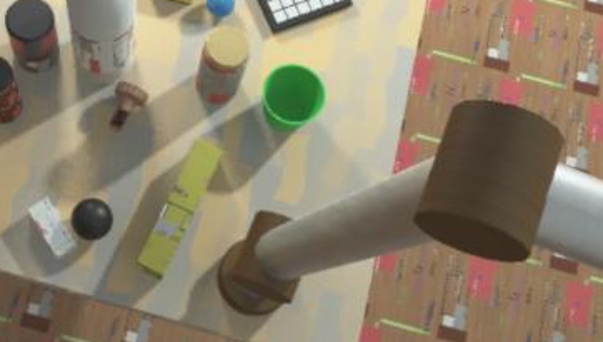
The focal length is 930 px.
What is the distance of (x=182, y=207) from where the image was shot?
123.1 centimetres

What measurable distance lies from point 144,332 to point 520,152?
4.498 ft

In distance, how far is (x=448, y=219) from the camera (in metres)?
0.625

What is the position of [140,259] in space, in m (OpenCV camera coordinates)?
(-0.207, 0.115, 1.204)

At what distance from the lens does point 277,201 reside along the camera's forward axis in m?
1.309

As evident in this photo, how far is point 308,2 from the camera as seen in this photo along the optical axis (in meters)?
1.378

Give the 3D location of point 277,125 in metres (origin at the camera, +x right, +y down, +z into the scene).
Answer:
(-0.034, -0.062, 1.304)

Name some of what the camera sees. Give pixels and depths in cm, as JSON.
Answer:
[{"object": "can", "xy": [32, 34], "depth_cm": 117.9}, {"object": "ball", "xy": [220, 2], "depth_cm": 132.6}]

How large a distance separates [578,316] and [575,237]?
1.462m

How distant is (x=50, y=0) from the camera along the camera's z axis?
1323 mm

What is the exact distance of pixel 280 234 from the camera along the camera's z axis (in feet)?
3.276

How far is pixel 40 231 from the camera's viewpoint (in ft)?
3.975

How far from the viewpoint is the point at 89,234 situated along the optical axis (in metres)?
1.204
